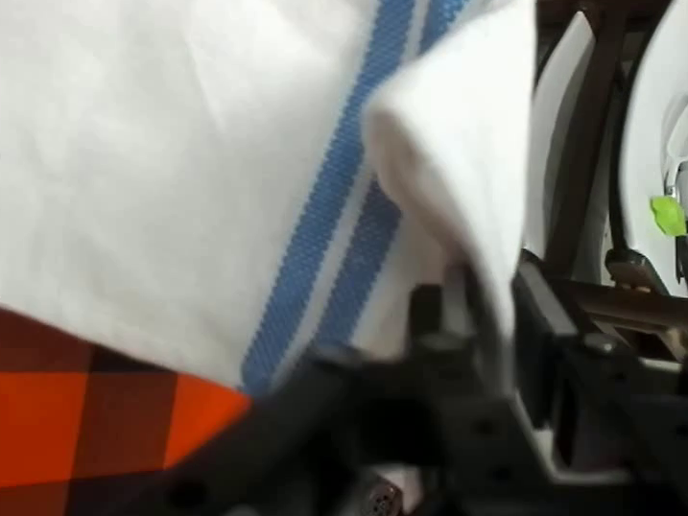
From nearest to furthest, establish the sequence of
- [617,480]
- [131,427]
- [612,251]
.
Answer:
[617,480]
[131,427]
[612,251]

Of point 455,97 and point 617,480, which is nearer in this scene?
point 617,480

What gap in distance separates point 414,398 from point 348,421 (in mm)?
13

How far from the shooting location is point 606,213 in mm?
1049

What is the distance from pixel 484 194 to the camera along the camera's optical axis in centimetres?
14.9

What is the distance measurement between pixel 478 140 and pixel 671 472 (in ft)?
0.255

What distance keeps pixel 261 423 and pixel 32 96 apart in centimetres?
15.8

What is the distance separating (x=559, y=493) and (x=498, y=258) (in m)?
0.070

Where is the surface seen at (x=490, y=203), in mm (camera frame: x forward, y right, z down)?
(150, 31, -12)

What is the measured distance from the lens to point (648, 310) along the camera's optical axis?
0.963 meters

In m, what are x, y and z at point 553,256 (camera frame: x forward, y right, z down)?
(1.058, 0.316, -0.002)

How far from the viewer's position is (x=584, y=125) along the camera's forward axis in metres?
1.102

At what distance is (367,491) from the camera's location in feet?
0.409

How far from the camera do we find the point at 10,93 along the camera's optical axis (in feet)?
0.710

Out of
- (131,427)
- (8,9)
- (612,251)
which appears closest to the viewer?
(8,9)

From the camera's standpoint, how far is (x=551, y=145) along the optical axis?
1105mm

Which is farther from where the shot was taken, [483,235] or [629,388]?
[483,235]

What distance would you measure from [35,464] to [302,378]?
7.18 inches

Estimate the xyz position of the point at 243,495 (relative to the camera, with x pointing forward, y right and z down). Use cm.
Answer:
(9.1, -1.3, 3.0)

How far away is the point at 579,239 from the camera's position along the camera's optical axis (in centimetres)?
104.3

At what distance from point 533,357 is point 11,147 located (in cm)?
16.6

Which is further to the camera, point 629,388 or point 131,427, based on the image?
point 131,427

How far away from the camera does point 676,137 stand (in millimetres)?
1087
